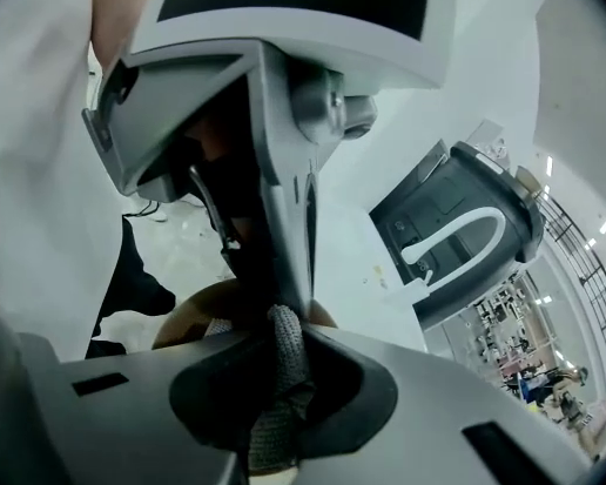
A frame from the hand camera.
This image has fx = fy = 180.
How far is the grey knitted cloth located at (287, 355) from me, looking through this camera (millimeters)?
67 mm
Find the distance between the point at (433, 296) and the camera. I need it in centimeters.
61.2 cm
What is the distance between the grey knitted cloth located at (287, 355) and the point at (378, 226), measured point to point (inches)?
37.8 in
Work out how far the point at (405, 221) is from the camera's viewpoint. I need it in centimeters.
78.6 cm
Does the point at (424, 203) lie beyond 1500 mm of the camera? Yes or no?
no
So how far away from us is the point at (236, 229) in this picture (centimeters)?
8.1 cm
